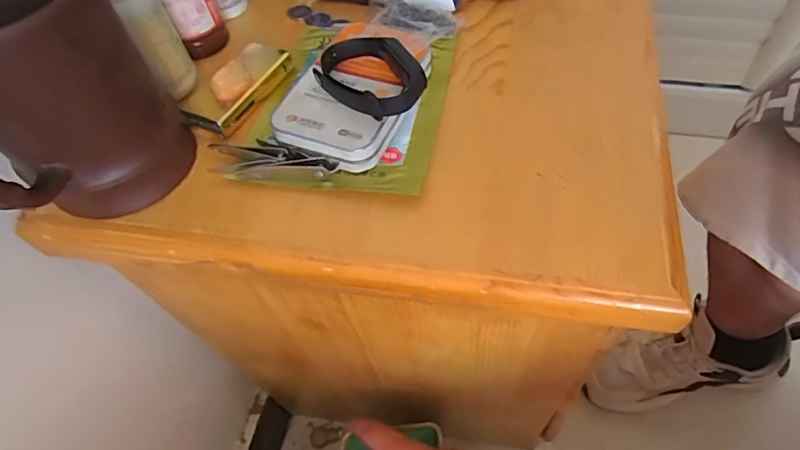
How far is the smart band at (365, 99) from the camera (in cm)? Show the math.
Opposite edges: (314, 75), (426, 75)
Physical size ~ 6.7 cm
Size in pixels = 426 - 314 = 112 px
Focal length ~ 490 px
Depth = focal length * physical size / size in pixels = 490 * 6.7 / 112 = 29.3 cm
